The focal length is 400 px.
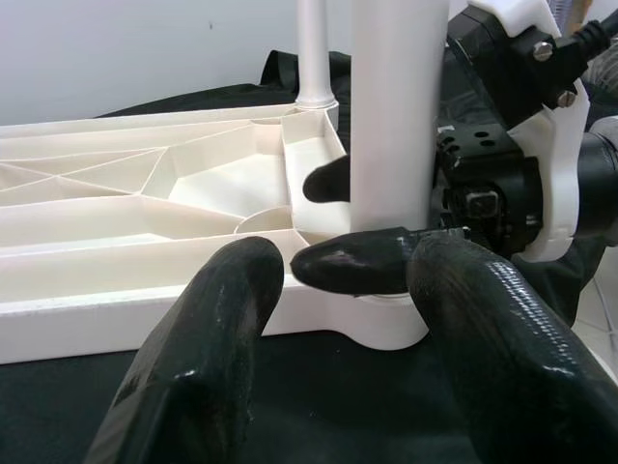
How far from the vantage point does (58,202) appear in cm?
21.0

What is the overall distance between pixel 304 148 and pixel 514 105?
0.208 meters

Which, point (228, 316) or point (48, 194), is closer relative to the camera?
point (228, 316)

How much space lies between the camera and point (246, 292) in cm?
7.5

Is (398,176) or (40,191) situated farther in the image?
(40,191)

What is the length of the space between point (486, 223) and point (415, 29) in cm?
7.7

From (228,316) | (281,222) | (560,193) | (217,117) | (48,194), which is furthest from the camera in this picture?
(217,117)

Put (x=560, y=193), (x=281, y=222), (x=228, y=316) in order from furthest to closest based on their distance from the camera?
(x=281, y=222)
(x=560, y=193)
(x=228, y=316)

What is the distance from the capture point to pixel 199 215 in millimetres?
206

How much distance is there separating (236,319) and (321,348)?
0.121 meters

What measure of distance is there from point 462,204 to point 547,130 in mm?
37

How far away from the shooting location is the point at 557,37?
118mm

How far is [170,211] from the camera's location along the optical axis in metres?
0.210

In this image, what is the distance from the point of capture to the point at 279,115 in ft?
1.111

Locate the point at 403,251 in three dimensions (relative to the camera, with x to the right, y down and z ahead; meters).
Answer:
(0.030, 0.006, 0.134)

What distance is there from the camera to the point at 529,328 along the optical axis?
0.060 metres

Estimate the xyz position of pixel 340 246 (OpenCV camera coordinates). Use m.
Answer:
(0.009, 0.004, 0.137)

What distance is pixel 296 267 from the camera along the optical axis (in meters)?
0.139

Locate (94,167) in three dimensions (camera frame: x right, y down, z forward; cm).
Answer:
(-15.5, -4.7, 27.9)

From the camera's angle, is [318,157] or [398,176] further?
[318,157]

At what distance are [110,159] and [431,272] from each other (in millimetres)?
298

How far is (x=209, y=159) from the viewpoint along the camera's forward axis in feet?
1.001

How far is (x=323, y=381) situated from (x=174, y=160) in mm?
200
